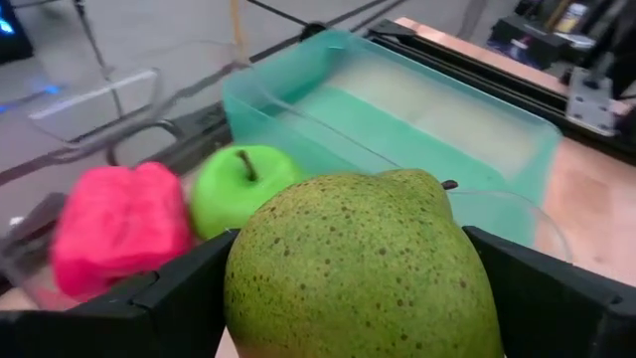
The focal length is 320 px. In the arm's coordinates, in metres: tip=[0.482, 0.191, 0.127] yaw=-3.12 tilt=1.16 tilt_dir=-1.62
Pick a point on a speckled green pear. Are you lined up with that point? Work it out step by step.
Speckled green pear: at (364, 268)
Going straight down, the gripper lands at: (350, 238)
Error right in the picture ≈ -0.006 m, after correcting for the viewing angle (in raw pixels, the point is right of the landing spot)
Error up in the picture ≈ -0.029 m
Picture right, in the arm's axes = (cos(yaw), sin(yaw)) = (cos(-3.12), sin(-3.12)) = (-1.000, -0.022)
Picture up, in the arm's axes = (-sin(yaw), cos(yaw)) = (0.022, -1.000)
Move = error right · picture right + error up · picture up = -0.006 · (-1.000, -0.022) + (-0.029) · (0.022, -1.000) = (0.005, 0.029) m
Goal = tip + move = (0.482, 0.191) + (0.005, 0.029) = (0.487, 0.220) m
Distance to move = √(0.005² + 0.029²) = 0.029 m
Lined up (within 0.02 m)? 0.029 ≥ 0.02, so no
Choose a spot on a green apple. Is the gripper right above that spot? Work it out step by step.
Green apple: at (238, 189)
Going straight down, the gripper lands at: (350, 238)
Error right in the picture ≈ -0.049 m
Error up in the picture ≈ 0.059 m
Picture right, in the arm's axes = (cos(yaw), sin(yaw)) = (cos(-3.12), sin(-3.12)) = (-1.000, -0.022)
Picture up, in the arm's axes = (-sin(yaw), cos(yaw)) = (0.022, -1.000)
Move = error right · picture right + error up · picture up = -0.049 · (-1.000, -0.022) + 0.059 · (0.022, -1.000) = (0.050, -0.058) m
Goal = tip + move = (0.482, 0.191) + (0.050, -0.058) = (0.532, 0.133) m
Distance to move = √(0.050² + (-0.058)²) = 0.077 m
Lined up (within 0.02 m)? 0.077 ≥ 0.02, so no
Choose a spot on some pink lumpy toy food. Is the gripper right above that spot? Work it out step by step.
Pink lumpy toy food: at (119, 221)
Going straight down, the gripper lands at: (350, 238)
Error right in the picture ≈ -0.104 m
Error up in the picture ≈ 0.035 m
Picture right, in the arm's axes = (cos(yaw), sin(yaw)) = (cos(-3.12), sin(-3.12)) = (-1.000, -0.022)
Picture up, in the arm's axes = (-sin(yaw), cos(yaw)) = (0.022, -1.000)
Move = error right · picture right + error up · picture up = -0.104 · (-1.000, -0.022) + 0.035 · (0.022, -1.000) = (0.105, -0.033) m
Goal = tip + move = (0.482, 0.191) + (0.105, -0.033) = (0.587, 0.158) m
Distance to move = √(0.105² + (-0.033)²) = 0.110 m
Lined up (within 0.02 m)? 0.110 ≥ 0.02, so no
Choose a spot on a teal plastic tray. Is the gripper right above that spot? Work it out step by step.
Teal plastic tray: at (397, 109)
Going straight down, the gripper lands at: (350, 238)
Error right in the picture ≈ 0.090 m
Error up in the picture ≈ 0.247 m
Picture right, in the arm's axes = (cos(yaw), sin(yaw)) = (cos(-3.12), sin(-3.12)) = (-1.000, -0.022)
Picture up, in the arm's axes = (-sin(yaw), cos(yaw)) = (0.022, -1.000)
Move = error right · picture right + error up · picture up = 0.090 · (-1.000, -0.022) + 0.247 · (0.022, -1.000) = (-0.085, -0.249) m
Goal = tip + move = (0.482, 0.191) + (-0.085, -0.249) = (0.397, -0.058) m
Distance to move = √((-0.085)² + (-0.249)²) = 0.263 m
Lined up (within 0.02 m)? 0.263 ≥ 0.02, so no
